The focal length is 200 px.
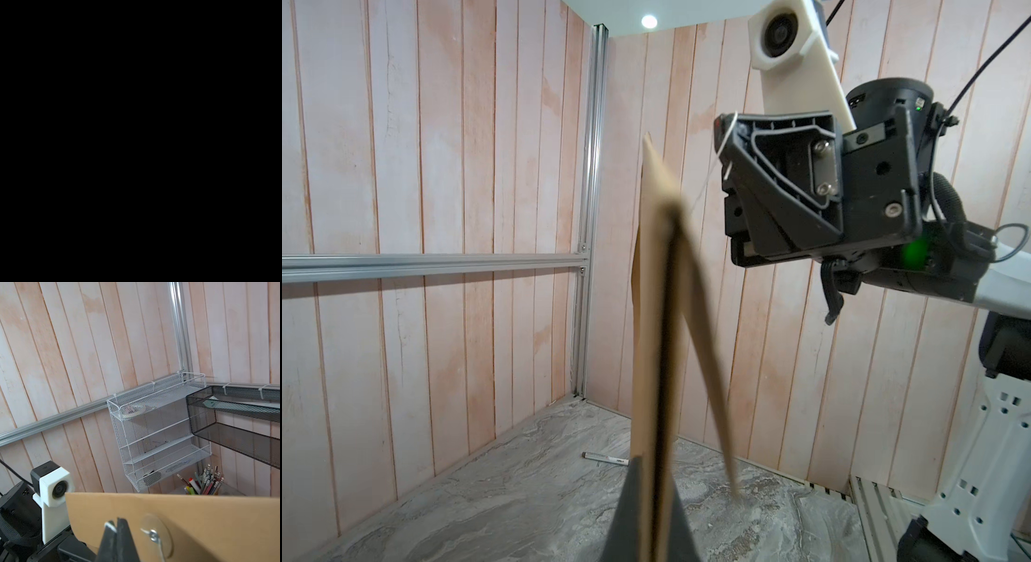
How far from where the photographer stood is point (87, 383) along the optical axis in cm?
67.3

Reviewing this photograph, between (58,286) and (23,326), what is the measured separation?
0.161 meters

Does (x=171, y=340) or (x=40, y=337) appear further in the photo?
(x=171, y=340)

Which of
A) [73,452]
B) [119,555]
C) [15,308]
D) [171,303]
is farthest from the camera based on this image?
[171,303]

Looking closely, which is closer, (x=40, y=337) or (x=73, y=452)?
(x=40, y=337)

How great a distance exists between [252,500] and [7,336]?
698 millimetres

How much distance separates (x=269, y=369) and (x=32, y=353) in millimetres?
697

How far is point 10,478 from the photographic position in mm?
606

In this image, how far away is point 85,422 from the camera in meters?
0.688

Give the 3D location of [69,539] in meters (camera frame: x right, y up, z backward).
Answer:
(-0.080, -0.122, -0.211)

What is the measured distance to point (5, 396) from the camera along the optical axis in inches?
22.23

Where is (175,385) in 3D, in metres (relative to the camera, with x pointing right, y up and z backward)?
(0.121, 0.123, -0.724)

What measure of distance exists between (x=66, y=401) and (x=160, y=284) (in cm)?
53.5

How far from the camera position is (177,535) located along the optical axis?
0.099 m

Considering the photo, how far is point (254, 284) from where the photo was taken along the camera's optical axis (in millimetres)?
537

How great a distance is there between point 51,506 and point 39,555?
4.8 centimetres

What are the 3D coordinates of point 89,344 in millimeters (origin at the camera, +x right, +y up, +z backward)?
(-177, 249, -655)

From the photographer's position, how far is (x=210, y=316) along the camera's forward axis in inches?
26.60

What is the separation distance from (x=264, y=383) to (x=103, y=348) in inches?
19.91

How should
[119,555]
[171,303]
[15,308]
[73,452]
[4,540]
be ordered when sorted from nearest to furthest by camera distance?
[119,555]
[4,540]
[15,308]
[73,452]
[171,303]

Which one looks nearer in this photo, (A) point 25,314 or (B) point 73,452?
(A) point 25,314

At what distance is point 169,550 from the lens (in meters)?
0.105

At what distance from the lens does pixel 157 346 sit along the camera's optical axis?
0.769 m
